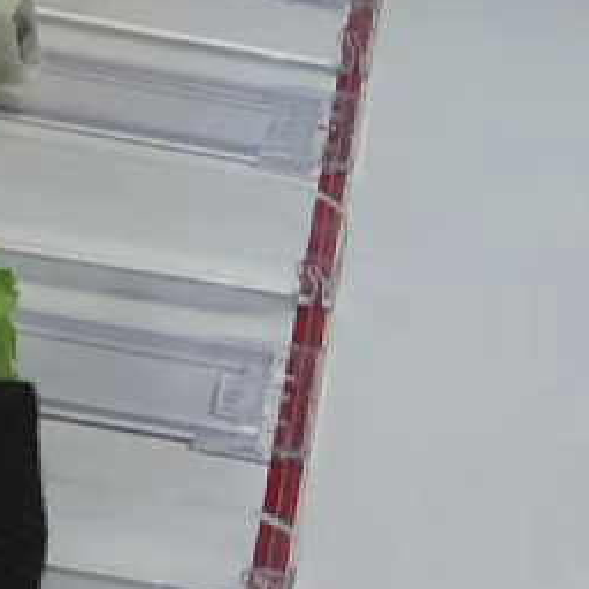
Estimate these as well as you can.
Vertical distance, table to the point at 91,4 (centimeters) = 0.0
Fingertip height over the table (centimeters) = 20.9
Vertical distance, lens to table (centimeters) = 31.9
